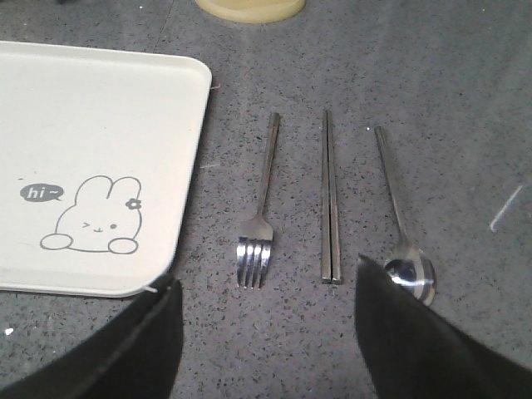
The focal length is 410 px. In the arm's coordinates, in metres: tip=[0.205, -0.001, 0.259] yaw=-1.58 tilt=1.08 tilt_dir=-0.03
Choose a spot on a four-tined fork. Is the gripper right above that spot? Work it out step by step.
Four-tined fork: at (259, 209)
Spot straight below the gripper: below the image
Offset right in the image ≈ -0.003 m
Offset up in the image ≈ 0.148 m
Image right, in the arm's axes = (cos(yaw), sin(yaw)) = (cos(-1.58), sin(-1.58)) = (-0.009, -1.000)
Image up, in the arm's axes = (-sin(yaw), cos(yaw)) = (1.000, -0.009)
Move = offset right × image right + offset up × image up = -0.003 × (-0.009, -1.000) + 0.148 × (1.000, -0.009) = (0.148, 0.002) m
Target = tip + move = (0.205, -0.001) + (0.148, 0.002) = (0.353, 0.001) m
Distance to move = √(0.148² + 0.002²) = 0.148 m
Lined up (within 0.02 m)? 0.148 ≥ 0.02, so no
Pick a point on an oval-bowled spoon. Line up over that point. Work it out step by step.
Oval-bowled spoon: at (399, 216)
Spot straight below the gripper: below the image
Offset right in the image ≈ 0.107 m
Offset up in the image ≈ 0.144 m
Image right, in the arm's axes = (cos(yaw), sin(yaw)) = (cos(-1.58), sin(-1.58)) = (-0.009, -1.000)
Image up, in the arm's axes = (-sin(yaw), cos(yaw)) = (1.000, -0.009)
Move = offset right × image right + offset up × image up = 0.107 × (-0.009, -1.000) + 0.144 × (1.000, -0.009) = (0.143, -0.108) m
Target = tip + move = (0.205, -0.001) + (0.143, -0.108) = (0.348, -0.109) m
Distance to move = √(0.143² + (-0.108)²) = 0.179 m
Already lined up (within 0.02 m)? 0.179 ≥ 0.02, so no
